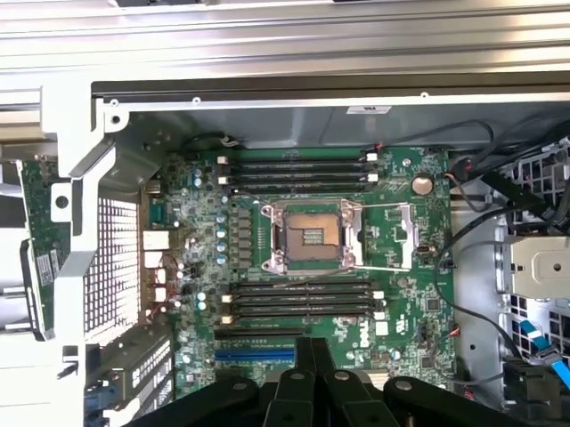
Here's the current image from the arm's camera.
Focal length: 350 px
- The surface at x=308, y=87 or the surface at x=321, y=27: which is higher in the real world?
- The surface at x=308, y=87.
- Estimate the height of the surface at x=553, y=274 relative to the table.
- 9.3 cm.
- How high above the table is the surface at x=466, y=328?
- 0.0 cm.
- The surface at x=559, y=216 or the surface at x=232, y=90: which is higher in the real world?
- The surface at x=232, y=90.
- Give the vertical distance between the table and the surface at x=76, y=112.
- 16.8 cm.
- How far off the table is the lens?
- 37.3 cm.
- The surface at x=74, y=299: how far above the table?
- 16.8 cm.
